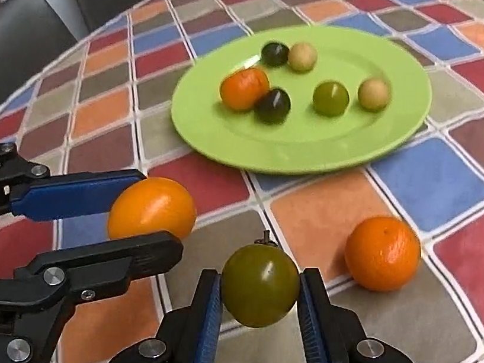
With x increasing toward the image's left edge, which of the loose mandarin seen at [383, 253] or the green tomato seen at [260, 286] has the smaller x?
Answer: the loose mandarin
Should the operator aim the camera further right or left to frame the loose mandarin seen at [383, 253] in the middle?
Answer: right
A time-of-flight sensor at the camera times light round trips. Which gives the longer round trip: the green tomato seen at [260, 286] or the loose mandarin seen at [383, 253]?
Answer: the loose mandarin
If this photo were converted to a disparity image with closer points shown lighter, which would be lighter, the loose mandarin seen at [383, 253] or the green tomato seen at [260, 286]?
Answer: the green tomato
